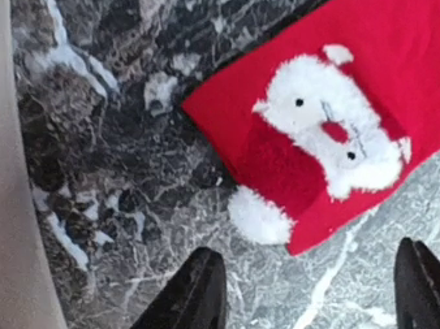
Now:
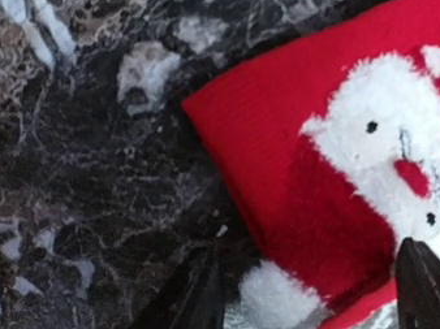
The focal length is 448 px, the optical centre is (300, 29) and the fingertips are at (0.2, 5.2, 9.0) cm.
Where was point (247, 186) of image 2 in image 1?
[225, 144]
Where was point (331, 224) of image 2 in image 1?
[281, 164]
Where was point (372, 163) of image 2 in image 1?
[306, 125]
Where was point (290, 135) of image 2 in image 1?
[246, 114]
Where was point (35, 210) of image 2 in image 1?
[105, 183]
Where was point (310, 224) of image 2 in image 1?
[268, 165]
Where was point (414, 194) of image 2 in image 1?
[335, 141]
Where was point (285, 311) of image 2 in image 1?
[258, 217]
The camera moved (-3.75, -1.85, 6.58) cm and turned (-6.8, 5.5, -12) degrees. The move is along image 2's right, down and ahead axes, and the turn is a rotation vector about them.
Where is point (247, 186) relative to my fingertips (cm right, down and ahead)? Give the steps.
Match in image 1: (225, 144)
Lens distortion: small
Corrected for the turn = (225, 144) rotated by (6.8, -5.5, 12) degrees = (165, 69)
Shift in y = 69 - 186 = -117 px
Pixels from centre = 69 - 29 = 40 px
Depth = (focal length * move down - pixels from centre * move ahead) / shift = (448 * (-1.85) - 40 * 6.58) / (-117) = (-828.8 - 263.2) / (-117) = -1092 / (-117) = 9.3 cm
Right of the camera = (x - centre x) * depth / focal length = (247 - 300) * 9.3 / 448 = -1.1 cm
Down from the camera = (y - centre y) * depth / focal length = (186 - 29) * 9.3 / 448 = 3.3 cm
From the fingertips = (right, down, depth) - fingertips = (-1.1, 3.3, 9.3) - (0.2, 5.2, 9.0) = (-1.3, -1.9, 0.3) cm
Between the fingers? maybe
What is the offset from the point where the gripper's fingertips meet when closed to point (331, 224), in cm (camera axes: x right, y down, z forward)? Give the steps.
Match in image 1: (281, 164)
Lens distortion: large, but it has little effect on this depth
Corrected for the turn = (281, 164) rotated by (6.8, -5.5, 12) degrees = (217, 98)
Shift in y = 98 - 224 = -126 px
Pixels from centre = 98 - 29 = 69 px
Depth = (focal length * move down - pixels from centre * move ahead) / shift = (448 * (-1.85) - 69 * 6.58) / (-126) = (-828.8 - 454.02) / (-126) = -1282.82 / (-126) = 10.2 cm
Right of the camera ≈ 0.7 cm
Down from the camera ≈ 4.8 cm
From the fingertips = (right, down, depth) - fingertips = (0.7, 4.8, 10.2) - (0.2, 5.2, 9.0) = (0.5, -0.4, 1.2) cm
Between the fingers? maybe
